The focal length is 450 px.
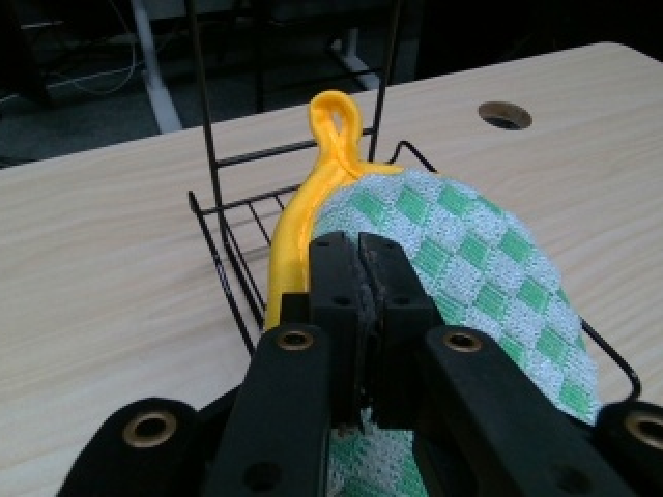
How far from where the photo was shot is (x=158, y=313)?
256mm

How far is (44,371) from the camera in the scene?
0.23 metres

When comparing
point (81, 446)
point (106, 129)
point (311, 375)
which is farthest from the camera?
point (106, 129)

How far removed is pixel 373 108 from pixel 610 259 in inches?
9.21

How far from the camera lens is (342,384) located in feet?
0.27

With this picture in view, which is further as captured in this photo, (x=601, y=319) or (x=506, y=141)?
(x=506, y=141)

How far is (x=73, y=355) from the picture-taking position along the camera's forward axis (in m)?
0.23

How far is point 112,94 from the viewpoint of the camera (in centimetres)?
158.8

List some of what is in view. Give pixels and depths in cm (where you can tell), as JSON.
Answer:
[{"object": "pot holder", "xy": [483, 272], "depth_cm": 13.3}, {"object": "wire rack", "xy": [231, 220]}]

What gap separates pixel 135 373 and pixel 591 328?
25.5cm

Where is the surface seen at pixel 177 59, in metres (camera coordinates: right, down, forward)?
(-0.634, -0.777, 1.800)

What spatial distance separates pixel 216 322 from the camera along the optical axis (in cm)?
25.6

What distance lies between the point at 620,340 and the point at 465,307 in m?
0.20

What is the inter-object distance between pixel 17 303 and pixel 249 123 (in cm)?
23.1

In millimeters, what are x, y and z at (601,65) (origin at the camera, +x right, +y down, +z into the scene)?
(310, -211, 527)

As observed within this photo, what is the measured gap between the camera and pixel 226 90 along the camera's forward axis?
166.9 cm

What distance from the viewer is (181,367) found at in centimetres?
23.5

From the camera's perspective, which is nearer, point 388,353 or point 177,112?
point 388,353
